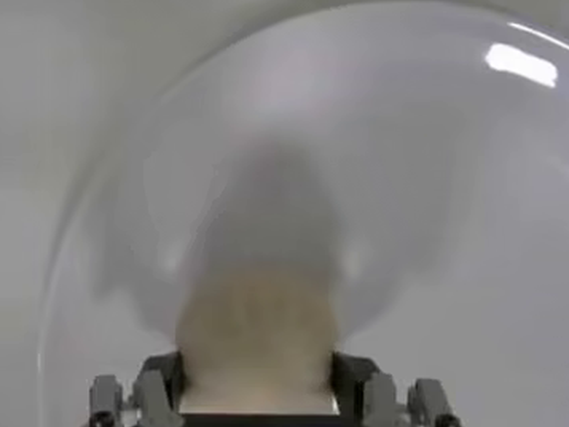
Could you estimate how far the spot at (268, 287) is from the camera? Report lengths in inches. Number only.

9.1

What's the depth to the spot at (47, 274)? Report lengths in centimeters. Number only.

23.8

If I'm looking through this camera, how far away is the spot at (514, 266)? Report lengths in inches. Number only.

10.2

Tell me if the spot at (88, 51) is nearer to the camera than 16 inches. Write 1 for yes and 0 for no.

1

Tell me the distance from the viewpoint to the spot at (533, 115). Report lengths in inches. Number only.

10.0

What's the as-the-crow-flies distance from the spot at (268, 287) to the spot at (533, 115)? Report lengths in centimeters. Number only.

14.4

